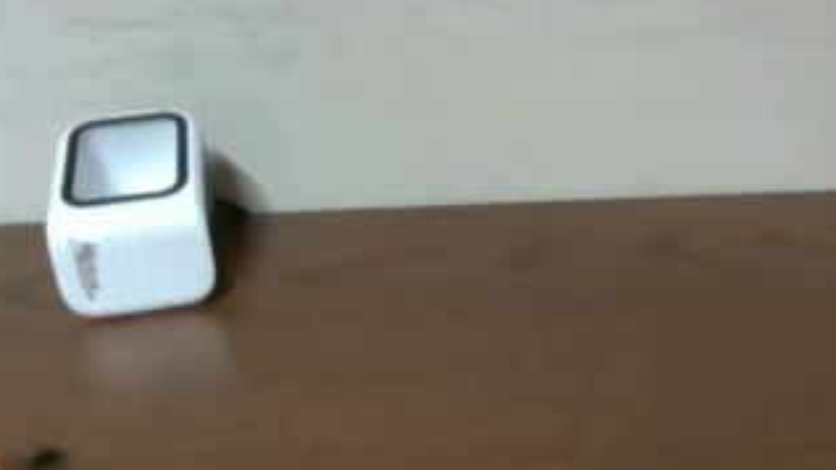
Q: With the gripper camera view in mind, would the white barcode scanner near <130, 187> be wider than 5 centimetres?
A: yep
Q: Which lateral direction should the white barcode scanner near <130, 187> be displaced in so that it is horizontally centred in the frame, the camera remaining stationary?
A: right
